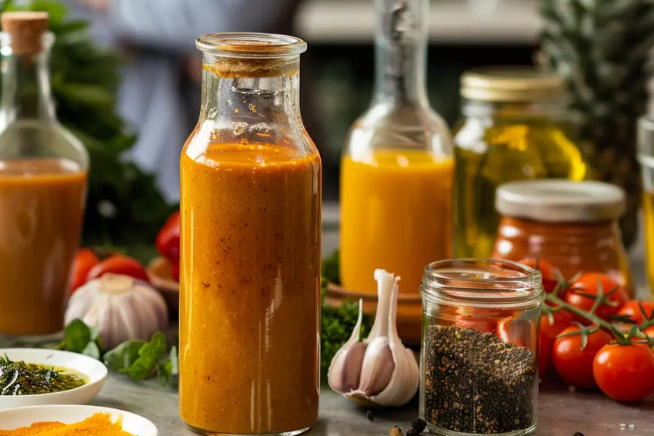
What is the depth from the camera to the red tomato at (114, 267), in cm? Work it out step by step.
Edge pixels: (87, 275), (148, 277)
Real size across the view: about 3.8 cm
Size in the image = sqrt((148 - 87)^2 + (277 - 275)^2) = 61 px
Focal length: about 2100 px
Distance = focal length * real size / size in the image = 2100 * 3.8 / 61 = 130.8 cm
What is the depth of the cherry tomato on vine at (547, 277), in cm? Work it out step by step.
Edge pixels: (524, 258), (553, 291)
Real size across the view: about 2.5 cm
Size in the image = sqrt((553 - 524)^2 + (291 - 258)^2) = 44 px
Distance = focal length * real size / size in the image = 2100 * 2.5 / 44 = 119.3 cm
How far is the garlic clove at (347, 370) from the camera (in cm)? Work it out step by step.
Edge pixels: (355, 341), (344, 393)
Real size across the view: about 2.8 cm
Size in the image = sqrt((355 - 344)^2 + (393 - 341)^2) = 53 px
Distance = focal length * real size / size in the image = 2100 * 2.8 / 53 = 110.9 cm
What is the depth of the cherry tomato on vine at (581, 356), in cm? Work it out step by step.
Edge pixels: (581, 326), (581, 388)
Real size across the view: about 3.4 cm
Size in the image = 388 - 326 = 62 px
Distance = focal length * real size / size in the image = 2100 * 3.4 / 62 = 115.2 cm
